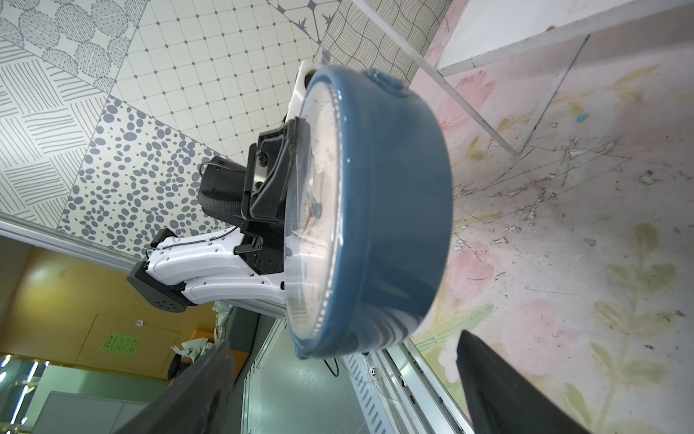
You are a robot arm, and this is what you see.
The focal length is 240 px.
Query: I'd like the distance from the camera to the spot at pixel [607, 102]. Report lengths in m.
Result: 0.255 m
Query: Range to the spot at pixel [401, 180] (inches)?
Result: 2.8 in
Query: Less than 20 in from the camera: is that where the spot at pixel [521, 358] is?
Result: yep
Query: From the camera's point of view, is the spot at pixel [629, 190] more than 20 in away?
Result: nope
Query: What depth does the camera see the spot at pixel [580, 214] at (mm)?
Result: 238 mm
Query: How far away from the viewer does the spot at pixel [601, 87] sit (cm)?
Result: 26.5 cm
